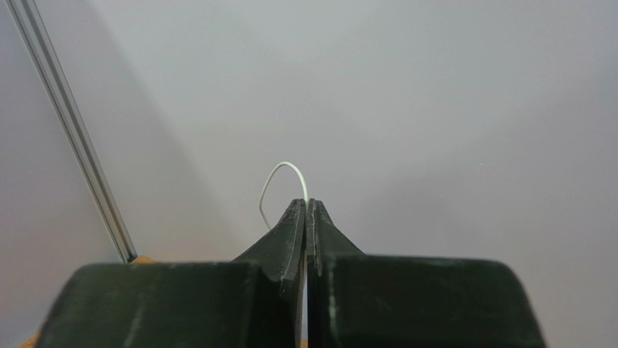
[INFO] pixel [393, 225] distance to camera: 40cm
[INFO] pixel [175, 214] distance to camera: 66cm
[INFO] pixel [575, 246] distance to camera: 30cm
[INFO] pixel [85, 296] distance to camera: 3cm
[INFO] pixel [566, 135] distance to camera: 27cm
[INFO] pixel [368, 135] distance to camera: 36cm
